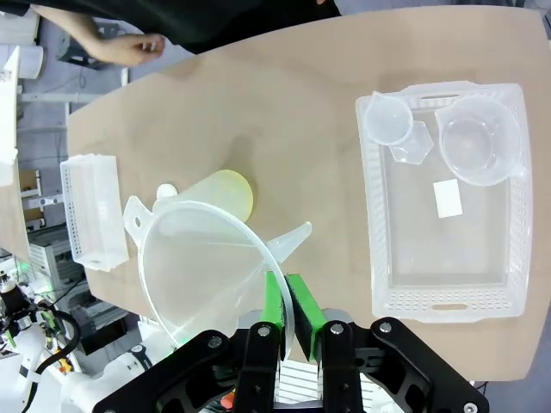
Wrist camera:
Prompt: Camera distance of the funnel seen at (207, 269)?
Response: 21 centimeters

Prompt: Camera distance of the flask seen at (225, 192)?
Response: 48 centimeters

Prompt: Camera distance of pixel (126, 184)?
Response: 69 centimeters

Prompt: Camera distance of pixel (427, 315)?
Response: 36 centimeters

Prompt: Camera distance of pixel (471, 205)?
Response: 38 centimeters

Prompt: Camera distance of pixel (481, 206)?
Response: 37 centimeters

